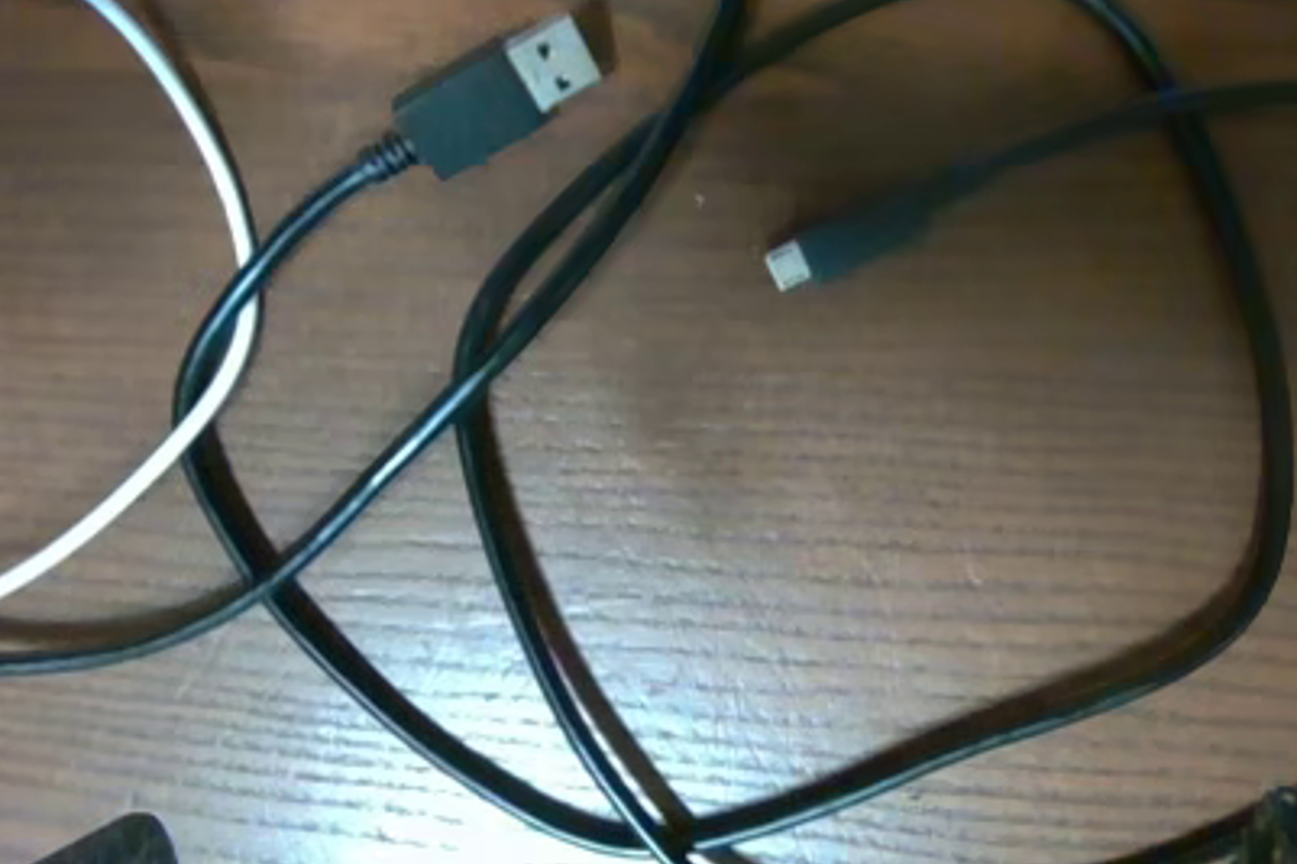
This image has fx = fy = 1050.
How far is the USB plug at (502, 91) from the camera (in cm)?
17.9
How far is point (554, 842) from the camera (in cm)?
19.9
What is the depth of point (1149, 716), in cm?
18.6
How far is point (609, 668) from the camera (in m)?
0.194
